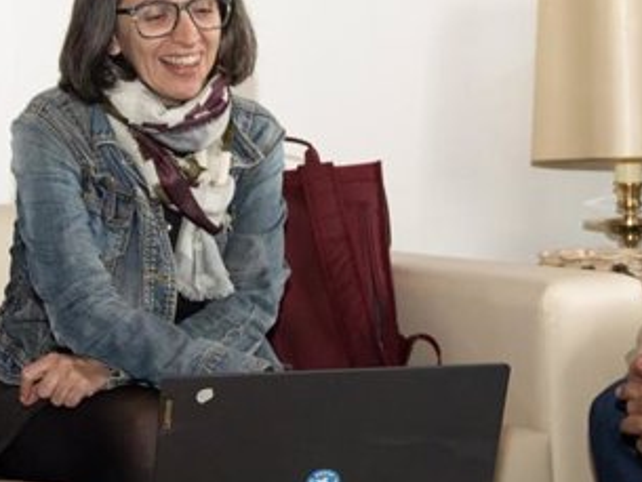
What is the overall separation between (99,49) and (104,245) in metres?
0.29

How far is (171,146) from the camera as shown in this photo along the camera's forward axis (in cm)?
276

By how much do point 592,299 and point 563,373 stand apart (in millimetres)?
126

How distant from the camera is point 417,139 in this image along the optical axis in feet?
12.5

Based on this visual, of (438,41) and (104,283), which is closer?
(104,283)

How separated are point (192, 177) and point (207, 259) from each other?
0.40 ft

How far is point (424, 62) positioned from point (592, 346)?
1.03m

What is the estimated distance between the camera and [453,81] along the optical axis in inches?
151

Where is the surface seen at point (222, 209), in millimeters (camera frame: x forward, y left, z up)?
(2808, 147, 47)

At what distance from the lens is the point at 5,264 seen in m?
3.04

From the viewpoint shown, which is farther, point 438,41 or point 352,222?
point 438,41

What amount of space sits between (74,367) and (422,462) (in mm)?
779

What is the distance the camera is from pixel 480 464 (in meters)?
2.04

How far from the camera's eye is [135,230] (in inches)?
108

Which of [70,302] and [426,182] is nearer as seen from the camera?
[70,302]

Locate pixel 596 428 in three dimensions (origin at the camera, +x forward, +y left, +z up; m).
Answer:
(2.70, -0.39, -0.27)

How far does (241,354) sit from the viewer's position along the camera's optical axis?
2698mm

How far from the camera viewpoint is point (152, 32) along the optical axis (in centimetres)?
277

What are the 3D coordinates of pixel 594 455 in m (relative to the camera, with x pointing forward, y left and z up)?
(2.71, -0.39, -0.31)

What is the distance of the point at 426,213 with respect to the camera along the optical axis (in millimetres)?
3835

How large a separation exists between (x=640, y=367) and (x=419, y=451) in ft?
2.18
